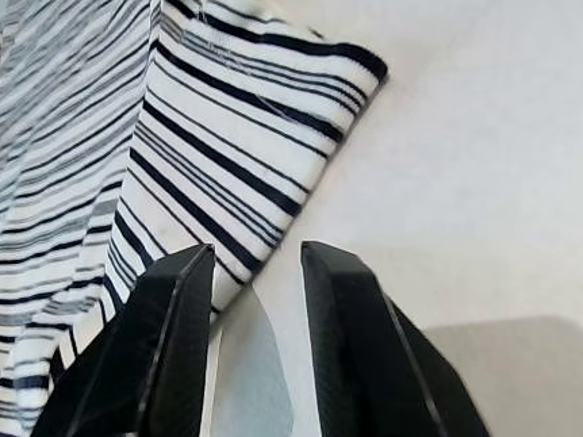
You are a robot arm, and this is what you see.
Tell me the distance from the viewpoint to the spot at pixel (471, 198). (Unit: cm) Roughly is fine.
10 centimetres
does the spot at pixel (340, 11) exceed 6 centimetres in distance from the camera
yes
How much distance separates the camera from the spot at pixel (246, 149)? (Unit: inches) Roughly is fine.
5 inches
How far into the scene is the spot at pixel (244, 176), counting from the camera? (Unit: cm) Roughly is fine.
13 centimetres
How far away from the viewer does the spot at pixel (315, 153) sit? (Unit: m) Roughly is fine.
0.12 metres
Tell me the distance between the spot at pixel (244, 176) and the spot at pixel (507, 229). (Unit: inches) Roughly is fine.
3 inches
